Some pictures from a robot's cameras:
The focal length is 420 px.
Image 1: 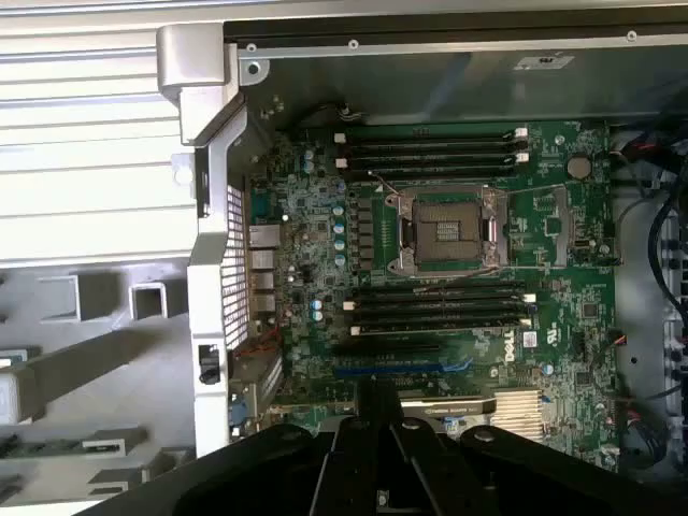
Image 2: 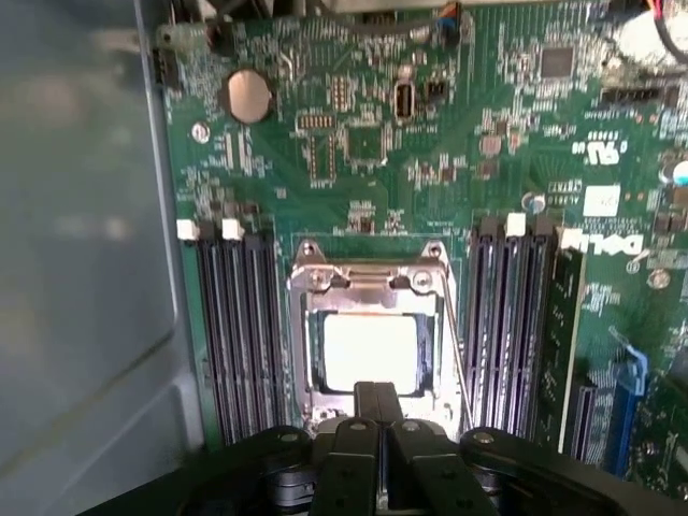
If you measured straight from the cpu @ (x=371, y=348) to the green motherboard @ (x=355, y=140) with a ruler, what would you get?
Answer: Roughly 9.4 cm
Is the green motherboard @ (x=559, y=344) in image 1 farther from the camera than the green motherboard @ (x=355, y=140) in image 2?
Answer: Yes
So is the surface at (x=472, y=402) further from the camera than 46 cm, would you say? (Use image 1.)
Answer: No
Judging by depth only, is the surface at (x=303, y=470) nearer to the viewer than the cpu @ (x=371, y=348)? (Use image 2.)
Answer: Yes
